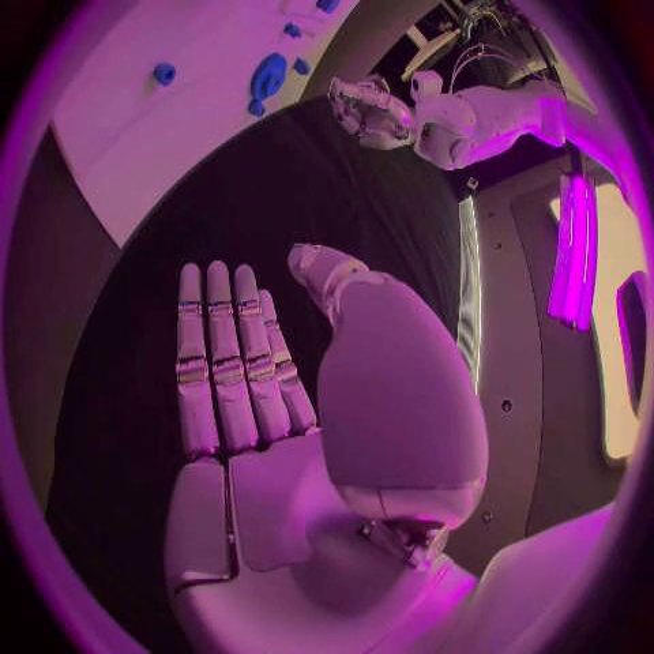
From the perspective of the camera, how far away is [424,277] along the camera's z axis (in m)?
1.17

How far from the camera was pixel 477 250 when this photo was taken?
166.1 cm

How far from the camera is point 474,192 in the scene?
5.849ft

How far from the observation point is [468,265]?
1718mm
